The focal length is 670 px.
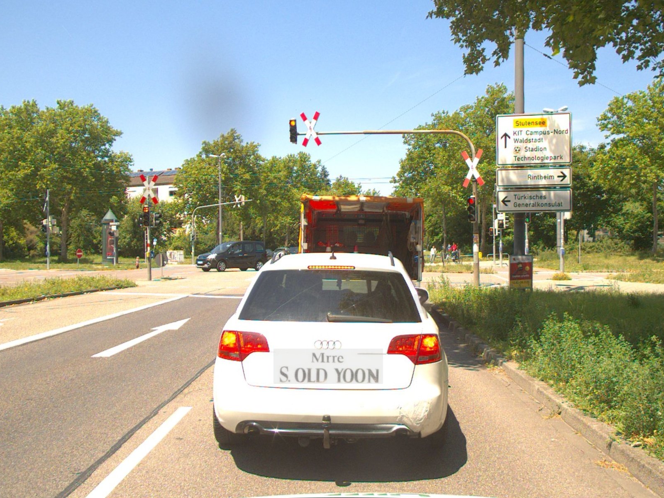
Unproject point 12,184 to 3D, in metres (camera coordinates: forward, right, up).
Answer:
(65.85, -31.19, 5.98)

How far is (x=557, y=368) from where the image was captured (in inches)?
272

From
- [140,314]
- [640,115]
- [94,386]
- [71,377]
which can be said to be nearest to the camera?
[94,386]

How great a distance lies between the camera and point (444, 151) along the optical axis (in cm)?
6200

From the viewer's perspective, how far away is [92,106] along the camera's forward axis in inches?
2768

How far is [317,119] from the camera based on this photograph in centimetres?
2551

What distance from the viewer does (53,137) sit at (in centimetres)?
6887

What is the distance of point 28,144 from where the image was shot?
6670cm

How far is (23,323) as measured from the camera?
13212 millimetres

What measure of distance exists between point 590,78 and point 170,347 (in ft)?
25.7

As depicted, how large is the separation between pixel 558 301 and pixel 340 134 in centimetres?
1170

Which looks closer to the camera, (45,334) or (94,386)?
(94,386)

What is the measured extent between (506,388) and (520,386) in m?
0.25

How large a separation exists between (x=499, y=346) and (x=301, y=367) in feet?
17.7

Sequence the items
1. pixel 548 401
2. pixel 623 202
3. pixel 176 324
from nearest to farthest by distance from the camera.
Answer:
pixel 548 401 < pixel 176 324 < pixel 623 202

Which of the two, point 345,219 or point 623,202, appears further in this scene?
point 623,202

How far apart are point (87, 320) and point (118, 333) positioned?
2.52 metres

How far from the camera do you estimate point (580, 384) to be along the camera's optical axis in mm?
6385

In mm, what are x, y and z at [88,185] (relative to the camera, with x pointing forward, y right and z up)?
(67105, -24294, 6073)

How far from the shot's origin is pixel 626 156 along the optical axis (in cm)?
4952

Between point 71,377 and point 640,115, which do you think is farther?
point 640,115

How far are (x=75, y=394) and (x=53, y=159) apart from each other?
64.5 metres

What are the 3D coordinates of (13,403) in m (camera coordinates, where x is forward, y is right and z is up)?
(6.50, -3.07, -1.41)
